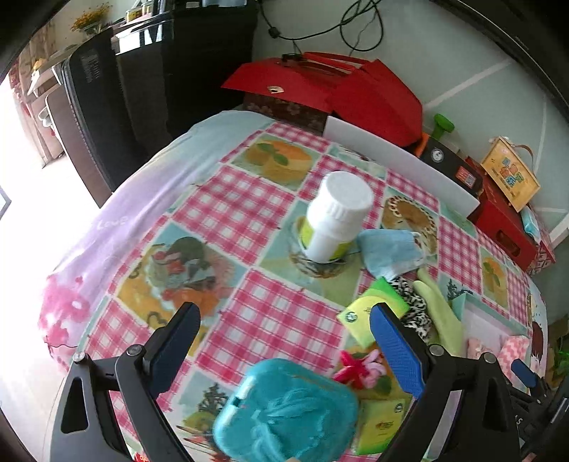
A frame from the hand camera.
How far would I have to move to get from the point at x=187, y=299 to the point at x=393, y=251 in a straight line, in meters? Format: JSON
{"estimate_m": 0.247}
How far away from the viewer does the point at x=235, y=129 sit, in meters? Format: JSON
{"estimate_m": 0.371}
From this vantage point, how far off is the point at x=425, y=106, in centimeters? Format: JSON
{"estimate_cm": 47.7}
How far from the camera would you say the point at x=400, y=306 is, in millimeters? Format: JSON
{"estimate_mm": 188}
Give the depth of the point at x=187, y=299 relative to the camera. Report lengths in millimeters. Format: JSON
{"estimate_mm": 207}
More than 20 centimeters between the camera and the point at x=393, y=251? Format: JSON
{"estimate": true}
